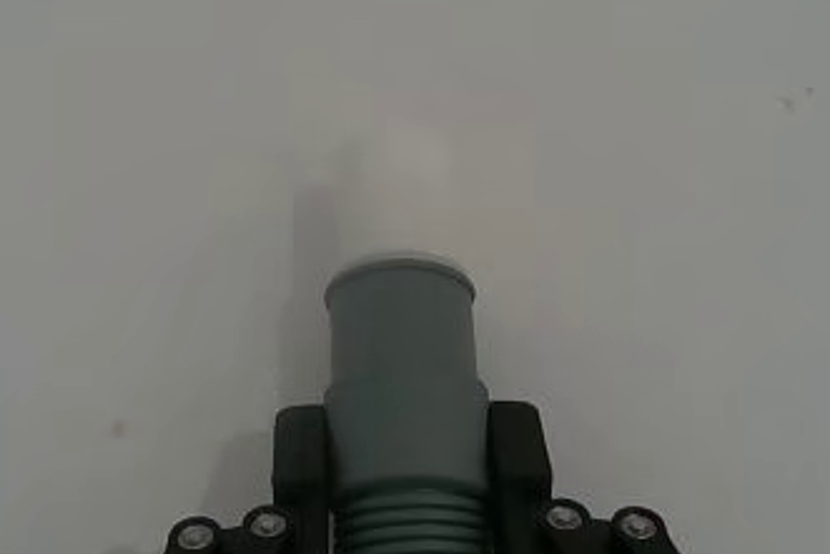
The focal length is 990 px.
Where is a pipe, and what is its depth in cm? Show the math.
Position in the image: (404, 532)
Opposite edges: (332, 457), (485, 449)
Size in the image = sqrt((485 - 332)^2 + (457 - 449)^2) = 153 px
True size ≈ 2.4 cm
Distance = focal length * true size / size in the image = 990 * 2.4 / 153 = 15.5 cm
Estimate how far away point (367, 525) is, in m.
0.147
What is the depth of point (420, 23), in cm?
21.4
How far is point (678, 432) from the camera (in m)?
0.170
